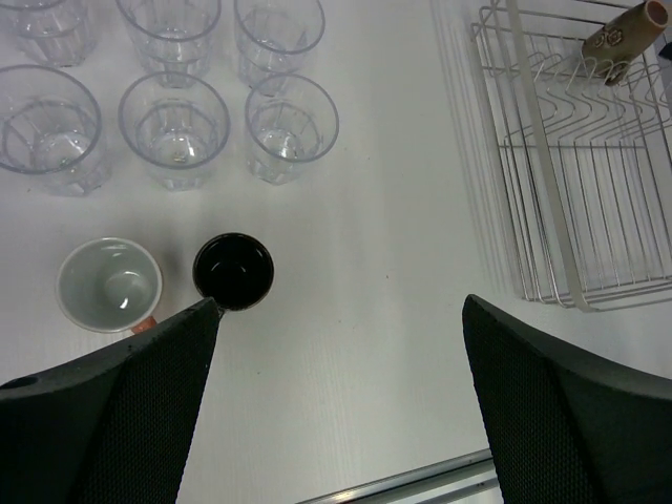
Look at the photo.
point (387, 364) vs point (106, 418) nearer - Point (106, 418)
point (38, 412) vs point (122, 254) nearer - Point (38, 412)
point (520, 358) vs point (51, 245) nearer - Point (520, 358)
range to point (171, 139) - 40.8 cm
